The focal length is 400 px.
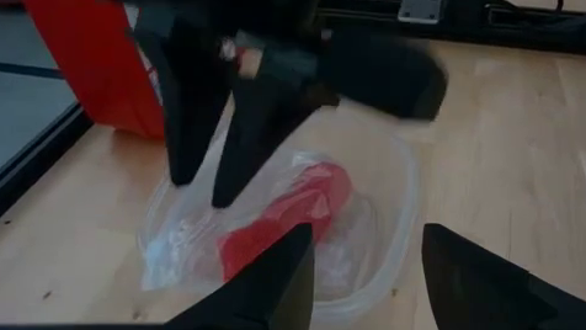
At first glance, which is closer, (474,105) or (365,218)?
(365,218)

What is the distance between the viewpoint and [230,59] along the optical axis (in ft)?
0.70

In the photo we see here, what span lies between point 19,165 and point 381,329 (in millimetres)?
332

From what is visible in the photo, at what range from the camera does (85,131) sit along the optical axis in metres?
0.42

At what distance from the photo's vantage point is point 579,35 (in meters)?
0.43

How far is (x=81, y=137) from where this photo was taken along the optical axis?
416 mm

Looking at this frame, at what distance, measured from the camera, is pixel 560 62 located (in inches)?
17.18

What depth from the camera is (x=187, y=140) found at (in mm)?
205

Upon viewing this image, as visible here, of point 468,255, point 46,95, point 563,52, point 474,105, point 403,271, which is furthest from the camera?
point 46,95

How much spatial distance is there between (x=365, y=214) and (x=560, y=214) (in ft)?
0.51

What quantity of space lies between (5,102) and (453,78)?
6.944 feet

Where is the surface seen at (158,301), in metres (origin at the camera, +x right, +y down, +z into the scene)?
(-0.092, 0.094, 0.281)

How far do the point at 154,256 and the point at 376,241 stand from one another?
0.17 meters

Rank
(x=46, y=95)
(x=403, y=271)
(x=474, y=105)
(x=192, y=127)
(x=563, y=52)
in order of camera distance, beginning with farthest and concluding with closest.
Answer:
1. (x=46, y=95)
2. (x=563, y=52)
3. (x=474, y=105)
4. (x=403, y=271)
5. (x=192, y=127)

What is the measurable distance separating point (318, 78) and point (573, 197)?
0.914 feet

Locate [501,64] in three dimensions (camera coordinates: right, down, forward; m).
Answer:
(0.243, -0.117, 0.443)

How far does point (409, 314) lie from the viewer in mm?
253

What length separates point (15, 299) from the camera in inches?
11.59

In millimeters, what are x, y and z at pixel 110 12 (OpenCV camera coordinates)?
(-129, -108, 299)

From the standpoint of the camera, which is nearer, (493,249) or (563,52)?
(493,249)

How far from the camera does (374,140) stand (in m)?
0.37

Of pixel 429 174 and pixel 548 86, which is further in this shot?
pixel 548 86

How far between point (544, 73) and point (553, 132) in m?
0.10
